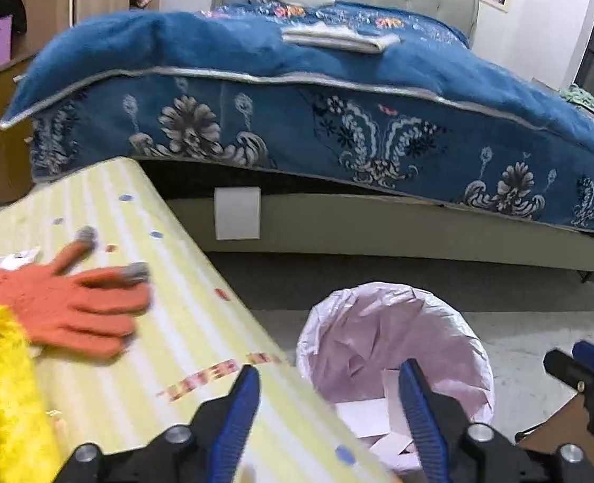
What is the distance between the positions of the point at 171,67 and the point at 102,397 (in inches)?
16.33

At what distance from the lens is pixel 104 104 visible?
418mm

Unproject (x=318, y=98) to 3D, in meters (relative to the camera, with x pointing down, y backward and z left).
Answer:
(-0.209, -0.444, -0.027)

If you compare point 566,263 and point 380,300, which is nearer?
point 380,300

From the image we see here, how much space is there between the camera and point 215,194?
56.5 centimetres

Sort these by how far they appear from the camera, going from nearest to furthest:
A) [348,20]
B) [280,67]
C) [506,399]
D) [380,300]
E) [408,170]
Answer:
[280,67], [380,300], [408,170], [506,399], [348,20]

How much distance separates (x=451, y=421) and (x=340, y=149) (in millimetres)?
468

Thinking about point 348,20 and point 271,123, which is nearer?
point 271,123

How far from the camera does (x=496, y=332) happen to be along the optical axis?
744mm

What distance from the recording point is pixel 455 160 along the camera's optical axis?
0.511 metres

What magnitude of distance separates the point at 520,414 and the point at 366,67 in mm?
796

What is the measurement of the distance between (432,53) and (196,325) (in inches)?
20.56

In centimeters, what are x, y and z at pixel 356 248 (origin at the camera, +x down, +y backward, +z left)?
(1.5, -69.4, -12.8)

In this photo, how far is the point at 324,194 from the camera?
59.4 centimetres

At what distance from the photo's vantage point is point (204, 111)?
451 millimetres

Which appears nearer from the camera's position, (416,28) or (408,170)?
(408,170)

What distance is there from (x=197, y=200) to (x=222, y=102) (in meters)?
0.193

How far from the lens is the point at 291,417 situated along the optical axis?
0.173 metres

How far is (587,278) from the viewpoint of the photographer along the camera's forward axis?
3.135 feet

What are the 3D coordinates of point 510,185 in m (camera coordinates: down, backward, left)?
(-0.127, -0.542, -0.413)

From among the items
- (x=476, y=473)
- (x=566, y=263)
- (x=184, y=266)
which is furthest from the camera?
(x=566, y=263)

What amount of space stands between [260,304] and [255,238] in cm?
19.9

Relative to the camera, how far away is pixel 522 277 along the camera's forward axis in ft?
3.042
